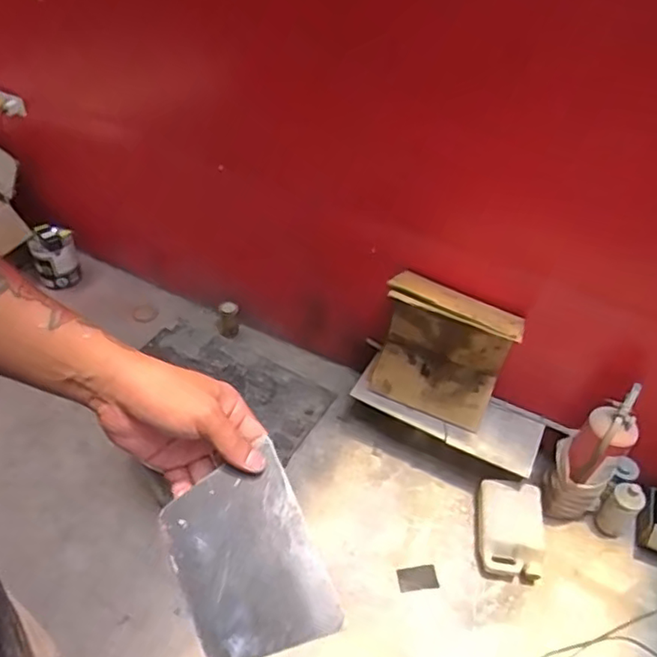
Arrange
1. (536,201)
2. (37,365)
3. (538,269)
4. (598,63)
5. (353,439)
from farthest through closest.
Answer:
1. (353,439)
2. (538,269)
3. (536,201)
4. (598,63)
5. (37,365)

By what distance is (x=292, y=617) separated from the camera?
1.376ft

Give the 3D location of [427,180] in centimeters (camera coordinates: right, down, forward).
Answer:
(23.9, -35.6, 144.4)

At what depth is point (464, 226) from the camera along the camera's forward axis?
5.097 feet

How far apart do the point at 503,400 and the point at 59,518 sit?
1437 millimetres

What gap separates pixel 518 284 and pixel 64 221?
1.673m

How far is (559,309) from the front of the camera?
1.709m

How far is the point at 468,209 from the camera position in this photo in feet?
4.856

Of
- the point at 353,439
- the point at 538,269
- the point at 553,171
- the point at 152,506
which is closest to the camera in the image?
the point at 553,171

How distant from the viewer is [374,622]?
1672 mm

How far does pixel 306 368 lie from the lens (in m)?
2.198

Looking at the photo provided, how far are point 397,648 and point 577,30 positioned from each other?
1.542m

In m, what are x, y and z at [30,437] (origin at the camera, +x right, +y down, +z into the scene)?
(-0.923, 0.338, 1.886)

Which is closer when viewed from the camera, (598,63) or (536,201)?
(598,63)

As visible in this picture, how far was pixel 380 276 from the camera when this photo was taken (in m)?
1.830

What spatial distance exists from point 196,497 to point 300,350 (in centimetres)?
176.8

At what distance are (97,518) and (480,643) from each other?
45.93 inches

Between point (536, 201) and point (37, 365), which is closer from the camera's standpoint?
point (37, 365)

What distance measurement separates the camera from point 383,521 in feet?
6.167

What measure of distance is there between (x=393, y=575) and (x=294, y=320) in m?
0.905

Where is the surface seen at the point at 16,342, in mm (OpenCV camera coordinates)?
(-206, 9, 403)

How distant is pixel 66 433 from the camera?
6.289 feet

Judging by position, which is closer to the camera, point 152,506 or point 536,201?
point 536,201
